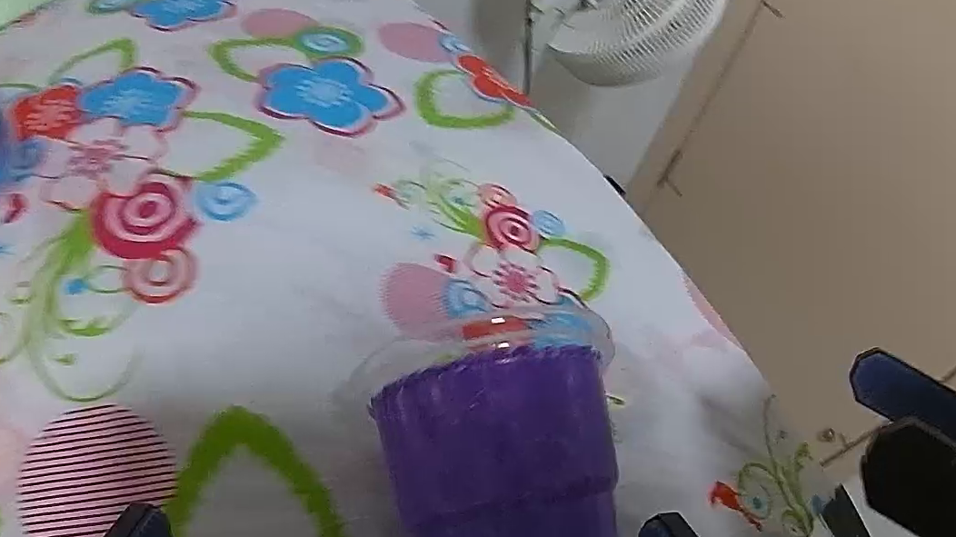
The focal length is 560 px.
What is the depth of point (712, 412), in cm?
21.7
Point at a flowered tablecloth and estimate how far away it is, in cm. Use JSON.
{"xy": [303, 223], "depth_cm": 23.6}
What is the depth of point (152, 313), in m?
0.200
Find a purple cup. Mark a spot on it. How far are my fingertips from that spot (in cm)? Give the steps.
Where the fingertips would meet: at (398, 493), depth ≈ 13.1 cm
Purple cup: at (508, 496), depth ≈ 12.7 cm
Ahead = object depth − fingertip depth = 12.7 − 13.1 = -0.4 cm
Right of the fingertips ≈ 2.6 cm
Down from the fingertips ≈ 0.0 cm
Straight-line distance = √(ahead² + right² + down²) = √((-0.4)² + 2.6² + 0.0²) = 2.6 cm
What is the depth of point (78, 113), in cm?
26.0
